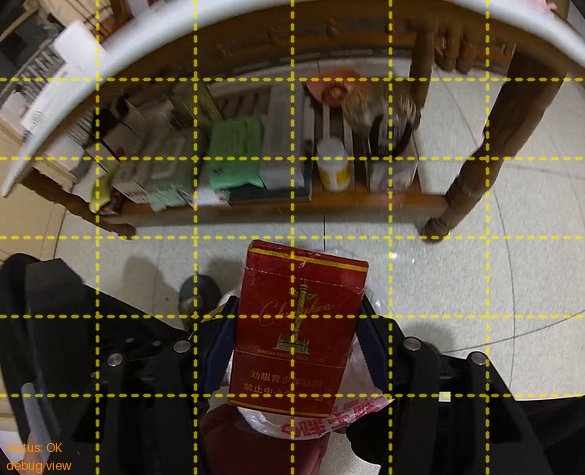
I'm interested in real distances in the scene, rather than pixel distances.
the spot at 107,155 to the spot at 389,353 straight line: 67.0cm.
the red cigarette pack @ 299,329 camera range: 10.1cm.
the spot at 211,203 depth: 43.0cm.
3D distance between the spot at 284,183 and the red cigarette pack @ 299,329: 31.2cm.
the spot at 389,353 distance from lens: 7.0cm.
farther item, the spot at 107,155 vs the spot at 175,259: The spot at 175,259.
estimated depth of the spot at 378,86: 43.4cm.
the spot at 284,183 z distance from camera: 38.5cm.
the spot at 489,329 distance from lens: 39.2cm.
